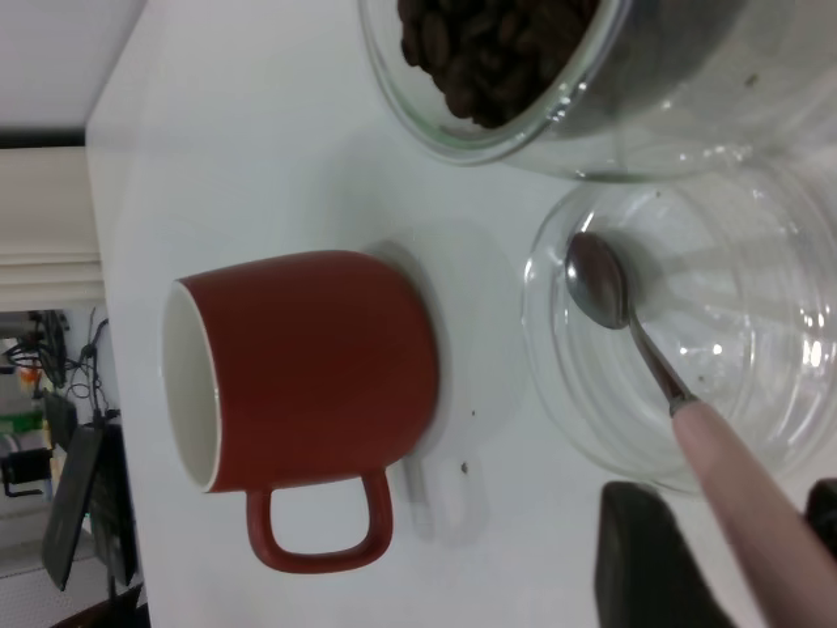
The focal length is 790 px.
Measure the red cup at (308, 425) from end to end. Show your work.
Physical size: about 12.1 cm
Edge pixels: (283, 256), (331, 570)
Apparent size = sqrt((331 - 283)^2 + (570 - 256)^2) = 318 px
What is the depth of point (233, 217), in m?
0.490
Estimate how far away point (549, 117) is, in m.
0.126
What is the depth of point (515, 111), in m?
0.150
